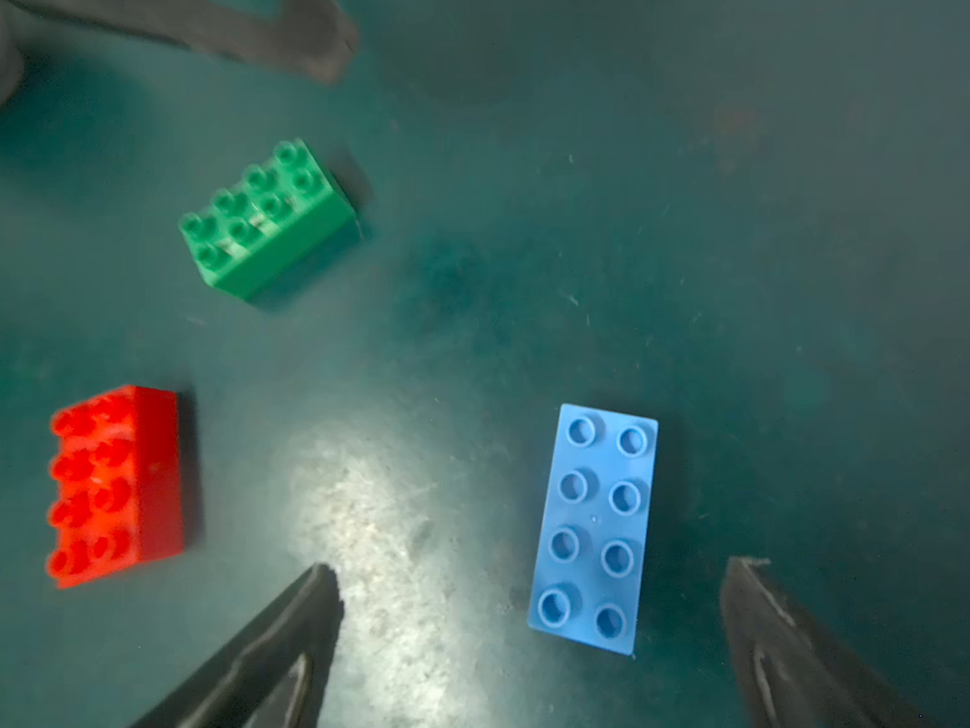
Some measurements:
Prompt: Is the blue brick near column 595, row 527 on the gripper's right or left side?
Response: Right

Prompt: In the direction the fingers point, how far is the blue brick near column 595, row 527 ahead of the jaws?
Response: 33 millimetres

